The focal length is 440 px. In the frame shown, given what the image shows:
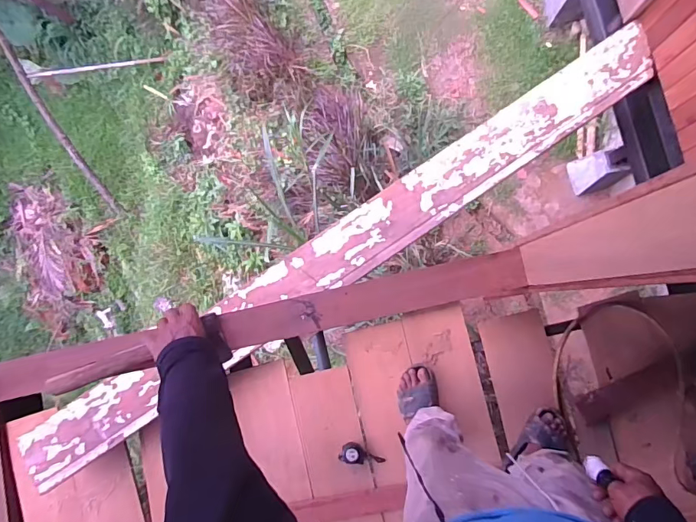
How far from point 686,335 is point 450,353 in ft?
2.22

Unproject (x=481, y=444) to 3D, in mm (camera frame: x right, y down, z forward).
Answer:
(417, 574, 1388)

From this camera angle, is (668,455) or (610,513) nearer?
(610,513)

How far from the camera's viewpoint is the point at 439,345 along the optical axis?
1.43 meters

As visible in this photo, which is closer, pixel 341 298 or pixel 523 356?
pixel 341 298

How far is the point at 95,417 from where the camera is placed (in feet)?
4.54

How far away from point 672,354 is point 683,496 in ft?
1.51

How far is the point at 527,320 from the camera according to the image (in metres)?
1.42

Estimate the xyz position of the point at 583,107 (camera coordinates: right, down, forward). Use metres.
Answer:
(0.746, -0.487, 1.407)

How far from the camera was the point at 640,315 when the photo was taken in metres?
1.34

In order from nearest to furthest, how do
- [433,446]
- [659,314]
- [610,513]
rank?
[610,513] → [433,446] → [659,314]

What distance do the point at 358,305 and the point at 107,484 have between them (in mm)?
1269

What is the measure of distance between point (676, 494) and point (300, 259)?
1.38 metres

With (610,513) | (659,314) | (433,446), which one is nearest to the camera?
(610,513)

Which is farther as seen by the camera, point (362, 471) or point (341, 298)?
point (362, 471)

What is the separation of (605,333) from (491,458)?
527 mm

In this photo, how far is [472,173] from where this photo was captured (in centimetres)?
141.7

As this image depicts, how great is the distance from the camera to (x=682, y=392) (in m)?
1.31

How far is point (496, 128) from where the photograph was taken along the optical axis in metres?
1.43

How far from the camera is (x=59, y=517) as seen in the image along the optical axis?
58.76 inches

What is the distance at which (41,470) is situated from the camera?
4.468 ft

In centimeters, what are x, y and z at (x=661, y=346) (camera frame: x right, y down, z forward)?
(94.0, 25.6, 132.9)

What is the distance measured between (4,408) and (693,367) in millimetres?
2212
